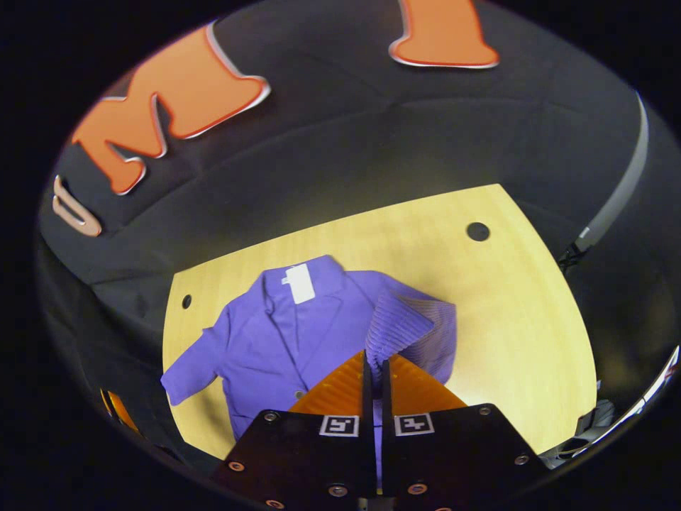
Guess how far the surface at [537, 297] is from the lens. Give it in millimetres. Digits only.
305
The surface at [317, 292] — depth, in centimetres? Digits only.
45.9
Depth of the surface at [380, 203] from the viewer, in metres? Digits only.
0.517
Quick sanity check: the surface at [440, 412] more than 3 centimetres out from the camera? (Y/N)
Y
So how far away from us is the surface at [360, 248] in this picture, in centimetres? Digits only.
50.2
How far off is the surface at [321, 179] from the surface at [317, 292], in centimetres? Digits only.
25.0
